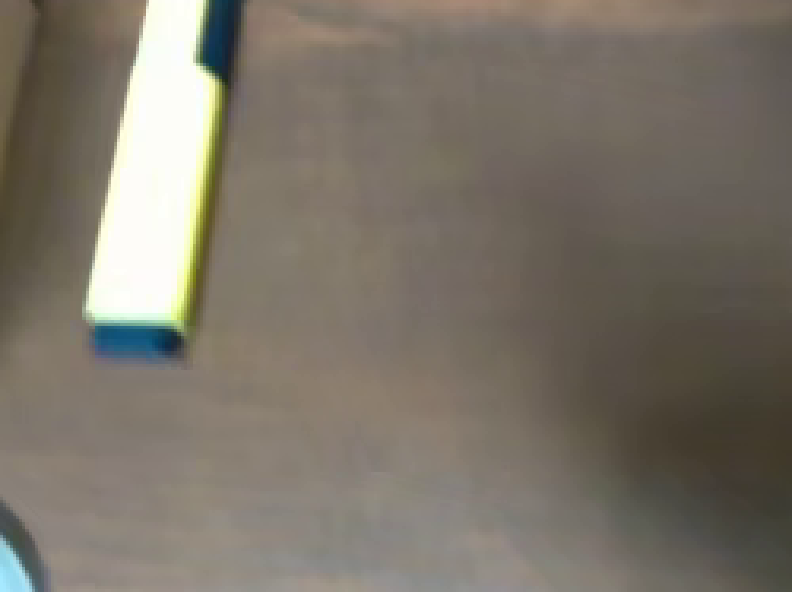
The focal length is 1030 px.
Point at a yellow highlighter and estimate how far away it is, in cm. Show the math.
Position in the image: (166, 153)
Opposite edges: (116, 151), (213, 168)
Apparent span = √((213 − 116)² + (168 − 151)²) = 98 px
Real span ≈ 2.6 cm
Distance from the camera = focal length × real span / apparent span = 1030 × 2.6 / 98 = 27.3 cm
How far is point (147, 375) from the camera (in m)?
0.273
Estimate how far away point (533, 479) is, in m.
0.255
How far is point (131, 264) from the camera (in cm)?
26.8
